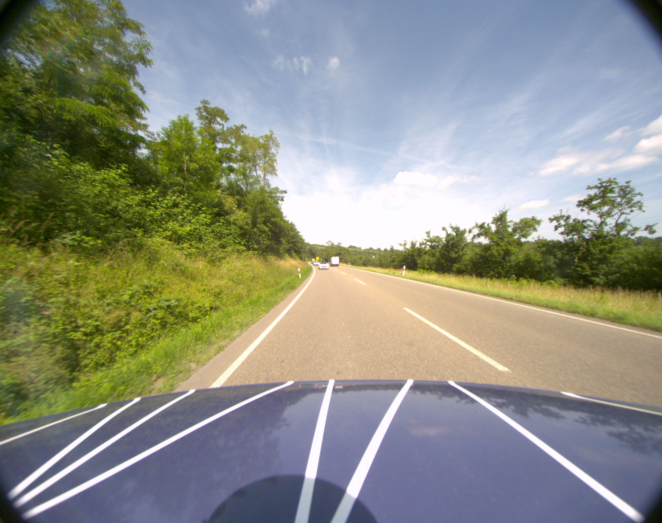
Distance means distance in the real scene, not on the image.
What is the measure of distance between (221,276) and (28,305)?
22.4 feet

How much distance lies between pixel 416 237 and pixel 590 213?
28.5 meters

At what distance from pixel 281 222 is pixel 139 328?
22829 millimetres

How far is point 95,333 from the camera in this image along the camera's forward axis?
407 centimetres

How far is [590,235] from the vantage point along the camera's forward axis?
63.5ft

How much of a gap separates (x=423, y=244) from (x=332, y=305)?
41181mm

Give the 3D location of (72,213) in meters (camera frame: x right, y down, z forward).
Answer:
(-6.27, -1.23, 5.61)

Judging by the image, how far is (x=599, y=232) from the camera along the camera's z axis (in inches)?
751

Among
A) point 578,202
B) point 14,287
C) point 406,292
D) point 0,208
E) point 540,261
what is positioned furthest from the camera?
point 540,261

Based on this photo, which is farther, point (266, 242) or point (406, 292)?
point (266, 242)

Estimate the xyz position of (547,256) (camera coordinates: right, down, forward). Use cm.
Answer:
(2380, -81, 2567)

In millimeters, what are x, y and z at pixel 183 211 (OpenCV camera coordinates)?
(-7545, -2651, 11791)

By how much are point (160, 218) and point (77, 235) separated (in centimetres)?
527

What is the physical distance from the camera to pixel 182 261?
7.93 meters

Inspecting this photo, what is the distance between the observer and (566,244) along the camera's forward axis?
20956 mm

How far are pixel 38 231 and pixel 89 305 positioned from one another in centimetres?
253

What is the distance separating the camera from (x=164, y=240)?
9.00 m

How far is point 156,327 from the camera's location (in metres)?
5.10

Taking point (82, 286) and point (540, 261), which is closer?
point (82, 286)

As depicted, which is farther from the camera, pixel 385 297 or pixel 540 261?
pixel 540 261

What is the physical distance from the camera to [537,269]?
25481 mm

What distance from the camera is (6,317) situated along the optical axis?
3.34m

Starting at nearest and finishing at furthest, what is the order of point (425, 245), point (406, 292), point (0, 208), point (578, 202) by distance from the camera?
point (0, 208) → point (406, 292) → point (578, 202) → point (425, 245)
